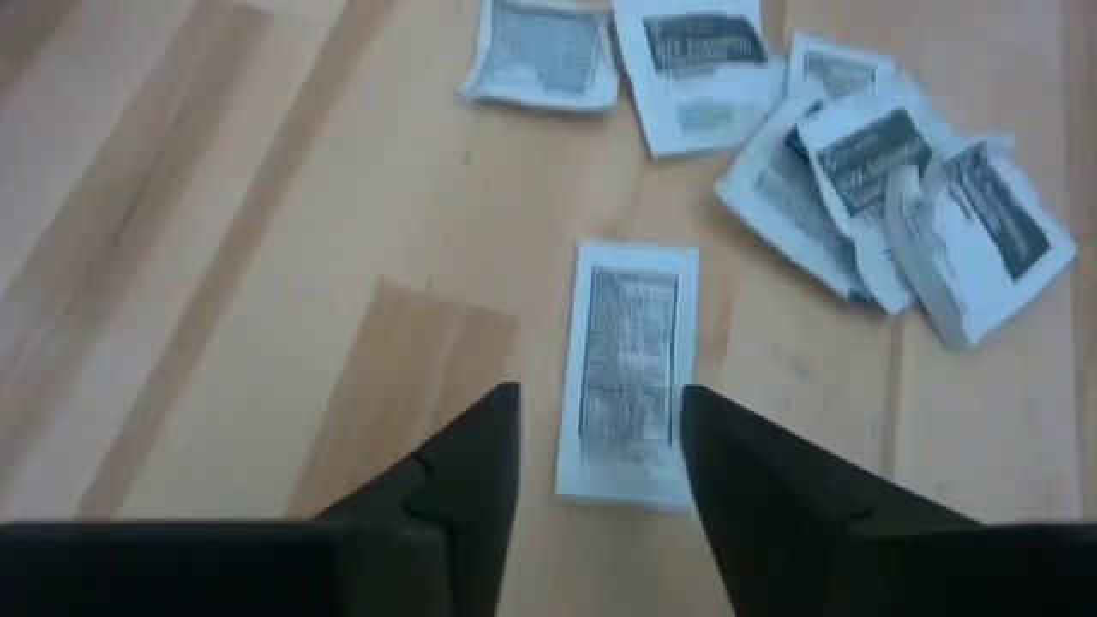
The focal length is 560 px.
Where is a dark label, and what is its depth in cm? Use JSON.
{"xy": [981, 191], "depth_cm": 14.8}
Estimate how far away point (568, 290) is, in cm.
14.0
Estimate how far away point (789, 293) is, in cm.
14.1
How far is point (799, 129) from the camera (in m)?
0.152
